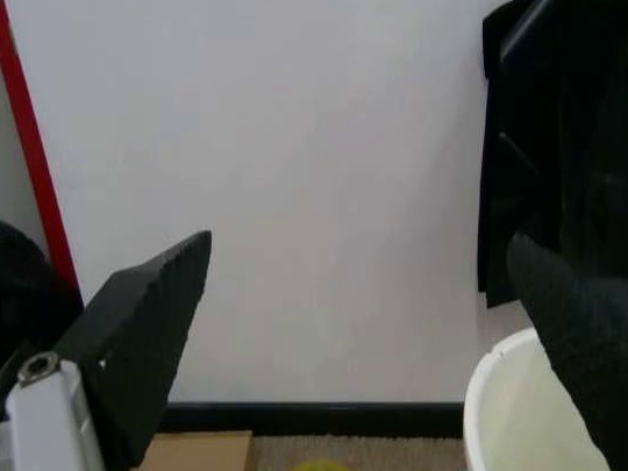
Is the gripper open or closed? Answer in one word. Open
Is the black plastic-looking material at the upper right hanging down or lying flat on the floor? It is hanging down.
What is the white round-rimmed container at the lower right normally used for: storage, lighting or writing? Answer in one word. Storage
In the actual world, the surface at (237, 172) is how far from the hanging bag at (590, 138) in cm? 44.9 centimetres.
